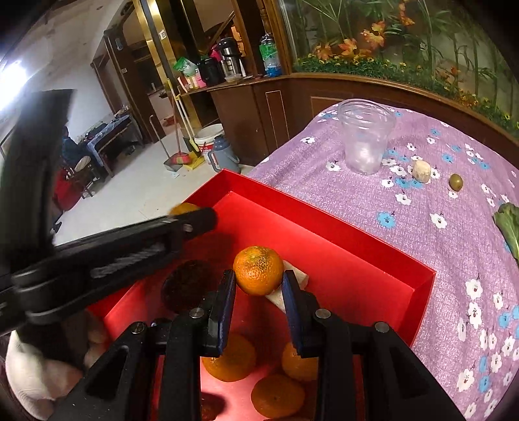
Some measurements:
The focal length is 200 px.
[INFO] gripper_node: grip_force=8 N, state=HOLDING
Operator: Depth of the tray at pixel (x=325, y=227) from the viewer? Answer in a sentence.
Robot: From where the picture was taken, the tray at pixel (x=325, y=227) is about 16.6cm away.
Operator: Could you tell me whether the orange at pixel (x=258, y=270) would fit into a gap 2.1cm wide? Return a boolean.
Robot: false
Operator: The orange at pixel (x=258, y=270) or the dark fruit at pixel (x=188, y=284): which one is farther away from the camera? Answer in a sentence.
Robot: Of the orange at pixel (x=258, y=270) and the dark fruit at pixel (x=188, y=284), the camera is farther from the dark fruit.
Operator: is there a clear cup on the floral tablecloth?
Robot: Yes, a clear cup is standing on the tablecloth.
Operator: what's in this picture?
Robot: A black gripper is holding an orange fruit over a red bin with more fruit in it, next to a table with a purple floral cloth.
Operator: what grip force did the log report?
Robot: 8 N
